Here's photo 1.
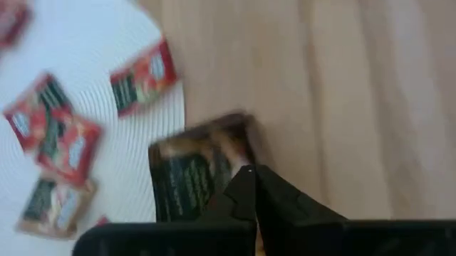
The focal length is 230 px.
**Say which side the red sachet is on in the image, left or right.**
left

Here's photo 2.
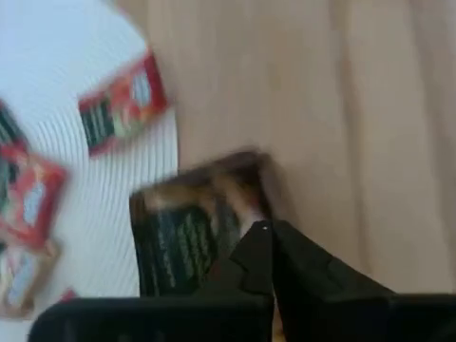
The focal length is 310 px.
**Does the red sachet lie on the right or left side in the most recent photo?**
left

